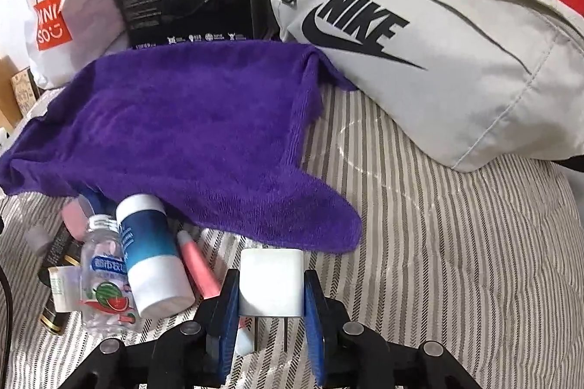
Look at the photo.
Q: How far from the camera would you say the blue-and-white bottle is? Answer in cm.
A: 13.9 centimeters
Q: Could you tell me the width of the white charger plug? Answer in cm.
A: 2.5 centimeters
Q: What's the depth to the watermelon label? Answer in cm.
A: 13.4 centimeters
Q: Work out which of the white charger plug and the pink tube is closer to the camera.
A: the white charger plug
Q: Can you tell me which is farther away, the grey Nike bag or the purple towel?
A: the purple towel
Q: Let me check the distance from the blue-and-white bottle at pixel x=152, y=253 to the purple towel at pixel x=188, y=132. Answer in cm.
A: 13.1 centimeters
